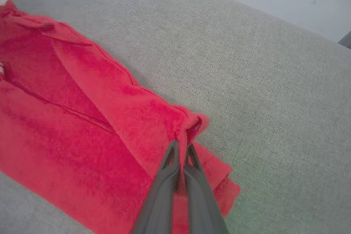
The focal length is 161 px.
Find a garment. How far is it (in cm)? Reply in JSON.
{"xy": [68, 130], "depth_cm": 16.0}
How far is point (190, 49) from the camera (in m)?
0.201
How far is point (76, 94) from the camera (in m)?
0.171
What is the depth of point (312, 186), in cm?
15.2
